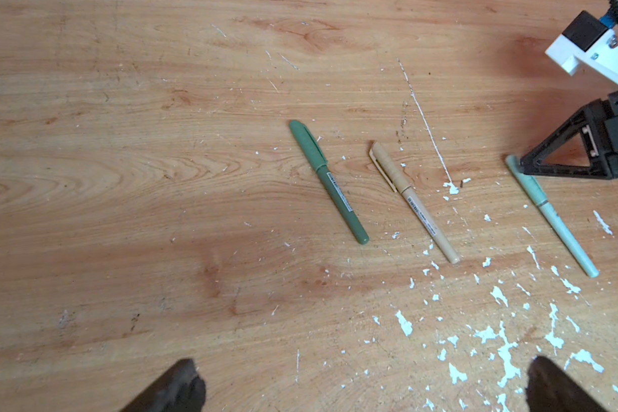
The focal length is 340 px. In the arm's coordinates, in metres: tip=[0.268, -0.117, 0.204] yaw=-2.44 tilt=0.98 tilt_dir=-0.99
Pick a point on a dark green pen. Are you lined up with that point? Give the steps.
Dark green pen: pixel (307, 142)
Going straight down, the gripper lands at: (313, 380)
Gap right in the image ≈ -0.018 m
Gap up in the image ≈ 0.197 m
Image right, in the arm's axes = (cos(yaw), sin(yaw)) = (cos(-2.44), sin(-2.44)) = (-0.764, -0.645)
Image up, in the arm's axes = (-sin(yaw), cos(yaw)) = (0.645, -0.764)
Move = gap right × image right + gap up × image up = -0.018 × (-0.764, -0.645) + 0.197 × (0.645, -0.764) = (0.141, -0.139) m
Goal = tip + move = (0.268, -0.117) + (0.141, -0.139) = (0.409, -0.256) m
Length of the move = √(0.141² + (-0.139)²) = 0.198 m
Lined up (within 0.02 m)? 0.198 ≥ 0.02, so no
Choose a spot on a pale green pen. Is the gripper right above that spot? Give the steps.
Pale green pen: pixel (529, 184)
Going straight down, the gripper lands at: (313, 380)
Gap right in the image ≈ 0.225 m
Gap up in the image ≈ 0.174 m
Image right, in the arm's axes = (cos(yaw), sin(yaw)) = (cos(-2.44), sin(-2.44)) = (-0.764, -0.645)
Image up, in the arm's axes = (-sin(yaw), cos(yaw)) = (0.645, -0.764)
Move = gap right × image right + gap up × image up = 0.225 × (-0.764, -0.645) + 0.174 × (0.645, -0.764) = (-0.060, -0.278) m
Goal = tip + move = (0.268, -0.117) + (-0.060, -0.278) = (0.208, -0.395) m
Length of the move = √((-0.060)² + (-0.278)²) = 0.284 m
Lined up (within 0.02 m)? 0.284 ≥ 0.02, so no
